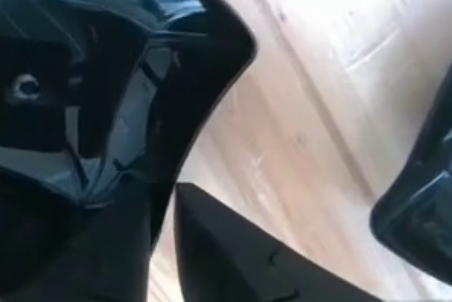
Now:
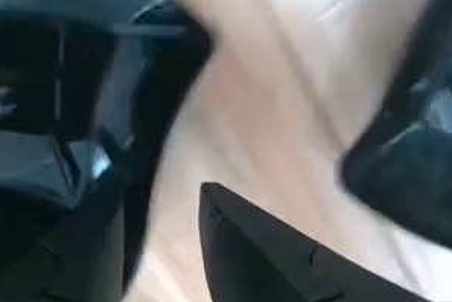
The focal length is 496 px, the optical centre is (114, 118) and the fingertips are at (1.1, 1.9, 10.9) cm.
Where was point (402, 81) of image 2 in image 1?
[433, 132]
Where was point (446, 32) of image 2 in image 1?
out of view
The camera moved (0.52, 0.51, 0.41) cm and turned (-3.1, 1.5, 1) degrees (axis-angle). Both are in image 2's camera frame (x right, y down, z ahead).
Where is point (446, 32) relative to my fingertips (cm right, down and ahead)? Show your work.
Match in image 1: out of view, so can't triangulate
Depth ≈ 10.4 cm
Right of the camera = (x − centre x) × depth ÷ focal length = (446 − 114) × 10.4 ÷ 496 = 7.0 cm
Down from the camera = (y − centre y) × depth ÷ focal length = (32 − 118) × 10.4 ÷ 496 = -1.8 cm
From the fingertips = (right, down, depth) − fingertips = (7.0, -1.8, 10.4) − (1.1, 1.9, 10.9) = (5.9, -3.7, -0.5) cm
Between the fingers? no
